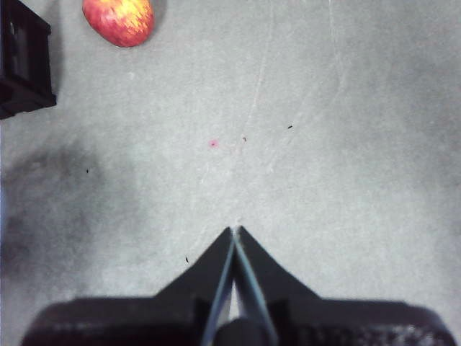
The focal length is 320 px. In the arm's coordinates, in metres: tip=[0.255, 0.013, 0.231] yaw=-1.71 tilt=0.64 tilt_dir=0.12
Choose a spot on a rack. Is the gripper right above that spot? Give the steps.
Rack: pixel (21, 65)
Spot straight below the gripper: (271, 245)
Error right in the picture ~ -0.279 m
Error up in the picture ~ 0.198 m
Picture right, in the arm's axes = (cos(yaw), sin(yaw)) = (cos(-1.71), sin(-1.71)) = (-0.139, -0.990)
Picture up, in the arm's axes = (-sin(yaw), cos(yaw)) = (0.990, -0.139)
Move = error right * picture right + error up * picture up = -0.279 * (-0.139, -0.990) + 0.198 * (0.990, -0.139) = (0.235, 0.249) m
Target = tip + move = (0.255, 0.013) + (0.235, 0.249) = (0.490, 0.262) m
Distance to move = sqrt(0.235**2 + 0.249**2) = 0.342 m
Lined up (within 0.02 m)? 0.342 >= 0.02, so no
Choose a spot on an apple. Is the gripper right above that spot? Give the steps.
Apple: pixel (119, 20)
Spot straight below the gripper: (271, 245)
Error right in the picture ~ -0.157 m
Error up in the picture ~ 0.235 m
Picture right, in the arm's axes = (cos(yaw), sin(yaw)) = (cos(-1.71), sin(-1.71)) = (-0.139, -0.990)
Picture up, in the arm's axes = (-sin(yaw), cos(yaw)) = (0.990, -0.139)
Move = error right * picture right + error up * picture up = -0.157 * (-0.139, -0.990) + 0.235 * (0.990, -0.139) = (0.254, 0.123) m
Target = tip + move = (0.255, 0.013) + (0.254, 0.123) = (0.509, 0.136) m
Distance to move = sqrt(0.254**2 + 0.123**2) = 0.282 m
Lined up (within 0.02 m)? 0.282 >= 0.02, so no
